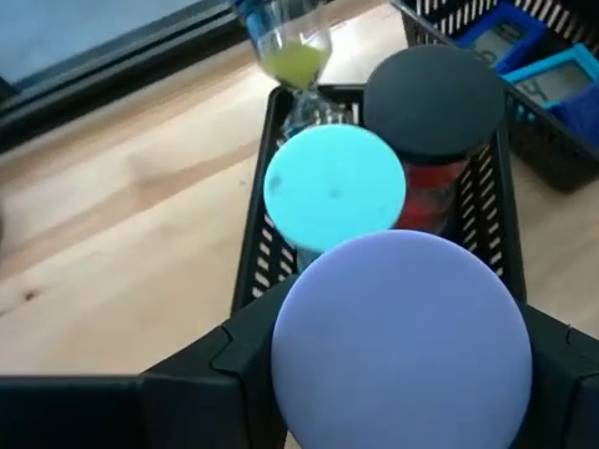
> On the horizontal interval spanning the centers of the teal-topped cylinder at (335, 187) and the black-topped red cylinder at (436, 102), which end, left or right, is the black-topped red cylinder at (436, 102) at?
Right
> Ranked by vertical place in the image, with rank 1 nearest the top edge, which of the teal-topped cylinder at (335, 187) or the black-topped red cylinder at (436, 102) has the lower-numbered rank?
The black-topped red cylinder
> Would panning the wrist camera slightly left bring the black-topped red cylinder at (436, 102) nearer the image centre?
No
